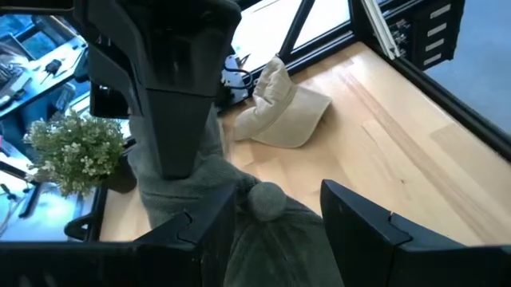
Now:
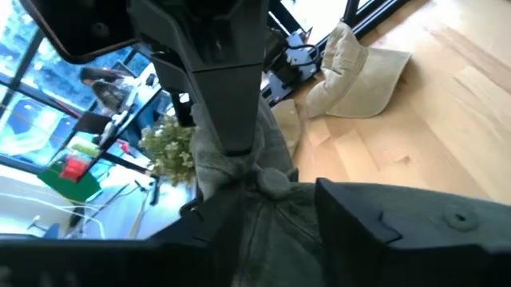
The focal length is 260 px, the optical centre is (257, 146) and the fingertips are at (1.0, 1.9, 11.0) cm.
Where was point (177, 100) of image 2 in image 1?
[96, 88]
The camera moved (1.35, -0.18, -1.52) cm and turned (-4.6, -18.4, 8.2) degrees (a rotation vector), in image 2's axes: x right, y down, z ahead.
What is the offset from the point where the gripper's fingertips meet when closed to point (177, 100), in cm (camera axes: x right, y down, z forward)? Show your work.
Match in image 1: (96, 88)
Lens distortion: small, but the point shifts too little to triangulate reliably
Depth by eye ≈ 18.3 cm
Right of the camera = (x - centre x) · depth / focal length = (177 - 257) · 18.3 / 260 = -5.6 cm
Down from the camera = (y - centre y) · depth / focal length = (100 - 146) · 18.3 / 260 = -3.2 cm
From the fingertips = (right, down, depth) - fingertips = (-5.6, -3.2, 18.3) - (1.0, 1.9, 11.0) = (-6.6, -5.1, 7.3) cm
Between the fingers? no
